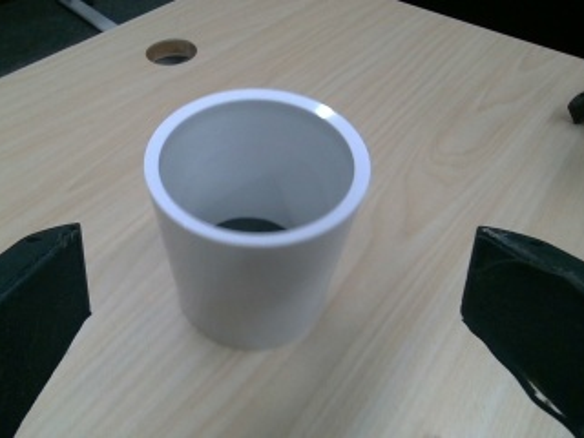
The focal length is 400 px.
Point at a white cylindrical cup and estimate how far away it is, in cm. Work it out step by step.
Position in the image: (256, 156)
Edge pixels: (199, 326), (285, 92)
Size in the image = sqrt((285 - 199)^2 + (326 - 92)^2) = 249 px
Actual size ≈ 11.8 cm
Distance from the camera = focal length * actual size / size in the image = 400 * 11.8 / 249 = 19.0 cm
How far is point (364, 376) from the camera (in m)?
0.191
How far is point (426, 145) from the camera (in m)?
0.296
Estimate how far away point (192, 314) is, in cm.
19.6
